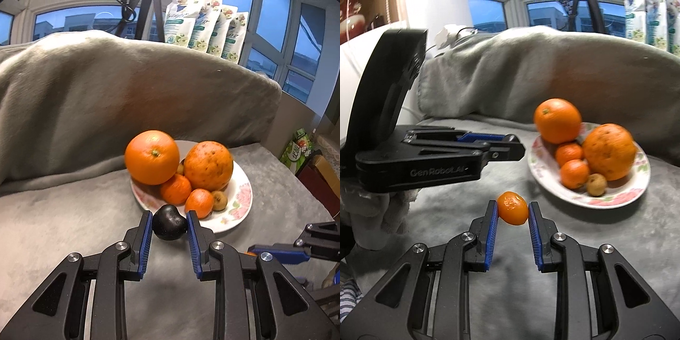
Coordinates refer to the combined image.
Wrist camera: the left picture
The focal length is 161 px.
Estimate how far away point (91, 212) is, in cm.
18.3
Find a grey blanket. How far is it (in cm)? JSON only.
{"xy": [55, 222], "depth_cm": 15.8}
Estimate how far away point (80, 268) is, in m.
0.06
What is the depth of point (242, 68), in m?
0.24
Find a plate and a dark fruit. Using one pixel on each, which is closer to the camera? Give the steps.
Plate: pixel (241, 209), depth ≈ 19.5 cm
Dark fruit: pixel (169, 222), depth ≈ 11.0 cm
Compare the depths: 11.0 < 19.5
Closer: dark fruit
